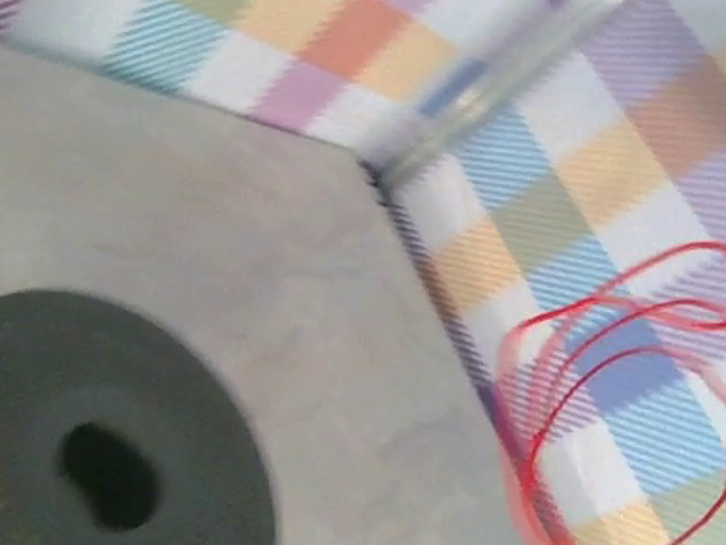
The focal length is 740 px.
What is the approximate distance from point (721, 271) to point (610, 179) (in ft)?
0.477

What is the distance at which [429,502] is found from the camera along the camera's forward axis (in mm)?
616

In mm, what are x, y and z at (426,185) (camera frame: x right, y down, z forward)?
(76, -108, 957)

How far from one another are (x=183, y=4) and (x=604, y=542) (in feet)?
2.168

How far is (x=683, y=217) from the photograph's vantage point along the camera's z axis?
0.784 meters

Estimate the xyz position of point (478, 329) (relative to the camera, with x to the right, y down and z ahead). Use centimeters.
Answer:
(13.3, 6.9, 89.3)

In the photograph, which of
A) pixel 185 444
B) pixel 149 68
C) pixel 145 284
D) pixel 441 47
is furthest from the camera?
pixel 441 47

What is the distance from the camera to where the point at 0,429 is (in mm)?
292

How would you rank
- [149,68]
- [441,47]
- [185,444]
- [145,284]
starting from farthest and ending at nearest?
[441,47] > [149,68] > [145,284] > [185,444]

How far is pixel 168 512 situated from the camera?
33.3 cm

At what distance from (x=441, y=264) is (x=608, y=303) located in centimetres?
20.5

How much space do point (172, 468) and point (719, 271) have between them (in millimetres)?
601

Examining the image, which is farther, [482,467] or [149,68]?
[482,467]

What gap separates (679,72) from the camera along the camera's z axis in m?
0.802

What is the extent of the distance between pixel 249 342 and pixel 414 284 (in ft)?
1.015

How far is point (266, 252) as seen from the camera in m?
0.647

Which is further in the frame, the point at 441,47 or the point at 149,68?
the point at 441,47

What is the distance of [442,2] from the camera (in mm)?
767

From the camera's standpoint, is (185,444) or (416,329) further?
(416,329)

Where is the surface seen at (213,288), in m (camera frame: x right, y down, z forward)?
(-0.116, 0.012, 0.564)

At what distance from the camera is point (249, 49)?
2.275 feet

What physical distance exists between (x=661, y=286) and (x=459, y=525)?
0.331 m

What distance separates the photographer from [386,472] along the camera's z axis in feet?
1.952
